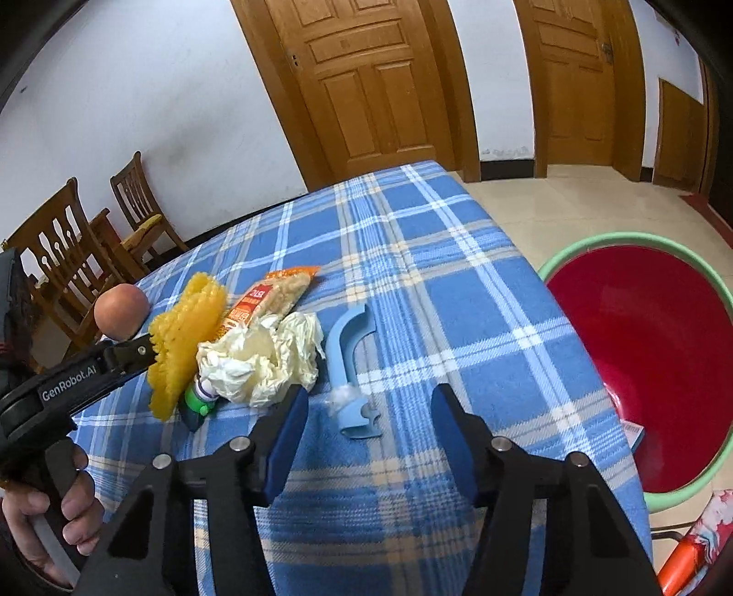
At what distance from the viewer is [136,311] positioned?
0.247m

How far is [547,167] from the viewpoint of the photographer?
1.361m

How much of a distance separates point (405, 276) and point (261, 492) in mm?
153

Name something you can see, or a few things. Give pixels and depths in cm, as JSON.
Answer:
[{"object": "orange snack wrapper", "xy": [270, 298], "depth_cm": 17.9}, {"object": "small green-capped bottle", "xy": [197, 404], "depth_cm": 14.2}, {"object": "blue plaid tablecloth", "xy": [412, 284], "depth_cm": 17.7}]

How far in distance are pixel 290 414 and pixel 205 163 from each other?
1.792 meters

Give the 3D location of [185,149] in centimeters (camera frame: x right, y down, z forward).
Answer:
(-108.1, -100.5, 118.9)

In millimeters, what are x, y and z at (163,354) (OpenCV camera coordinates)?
(-118, 21, 131)

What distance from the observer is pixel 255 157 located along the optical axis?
1303 mm

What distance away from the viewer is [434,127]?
1.342 metres

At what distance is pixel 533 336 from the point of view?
0.426ft

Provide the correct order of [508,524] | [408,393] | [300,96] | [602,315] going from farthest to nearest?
[300,96] > [602,315] > [408,393] > [508,524]

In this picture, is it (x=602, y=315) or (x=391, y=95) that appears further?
(x=391, y=95)

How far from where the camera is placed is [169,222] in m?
1.551

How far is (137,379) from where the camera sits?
20.2cm

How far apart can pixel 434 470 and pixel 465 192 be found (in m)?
0.234

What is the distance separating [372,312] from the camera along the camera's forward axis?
17.2 centimetres

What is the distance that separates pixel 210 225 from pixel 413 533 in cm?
201.8

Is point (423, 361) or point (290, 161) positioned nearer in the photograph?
point (423, 361)
